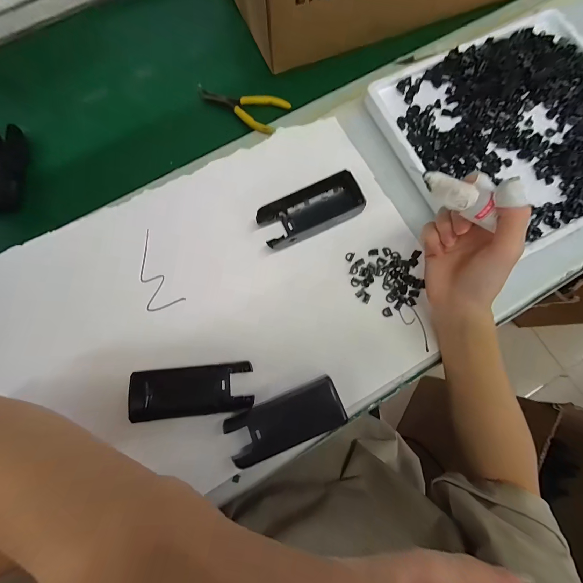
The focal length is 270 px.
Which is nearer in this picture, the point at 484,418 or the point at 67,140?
the point at 484,418

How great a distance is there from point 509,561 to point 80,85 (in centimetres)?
64.6

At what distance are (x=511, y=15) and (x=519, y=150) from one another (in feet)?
0.726

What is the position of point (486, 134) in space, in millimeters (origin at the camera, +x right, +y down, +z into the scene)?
(220, -178, 308)

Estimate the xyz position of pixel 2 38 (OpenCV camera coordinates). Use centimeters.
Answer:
(-40.1, -35.2, 37.4)

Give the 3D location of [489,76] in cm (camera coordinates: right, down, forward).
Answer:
(23.0, -25.1, 31.6)

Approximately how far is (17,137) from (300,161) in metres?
0.344

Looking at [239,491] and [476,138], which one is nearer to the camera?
[239,491]

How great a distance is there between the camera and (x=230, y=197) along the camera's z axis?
12.61 inches

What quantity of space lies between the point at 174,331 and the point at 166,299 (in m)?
0.037

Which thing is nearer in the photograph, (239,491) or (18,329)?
(239,491)

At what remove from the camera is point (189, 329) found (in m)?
0.313

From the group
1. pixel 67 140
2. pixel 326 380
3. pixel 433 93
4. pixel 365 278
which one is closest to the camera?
pixel 326 380

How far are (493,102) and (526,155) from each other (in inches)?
2.86

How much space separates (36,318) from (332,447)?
39.8 cm

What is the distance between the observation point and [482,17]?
0.364 m

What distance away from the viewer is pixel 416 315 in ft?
0.935

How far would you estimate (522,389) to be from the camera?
1.004m

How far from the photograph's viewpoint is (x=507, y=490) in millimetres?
254

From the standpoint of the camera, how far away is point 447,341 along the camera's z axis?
26.5 cm

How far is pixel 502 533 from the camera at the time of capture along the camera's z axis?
0.217 metres

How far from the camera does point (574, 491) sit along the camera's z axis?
70.8 centimetres

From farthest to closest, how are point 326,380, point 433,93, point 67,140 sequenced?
point 67,140, point 433,93, point 326,380
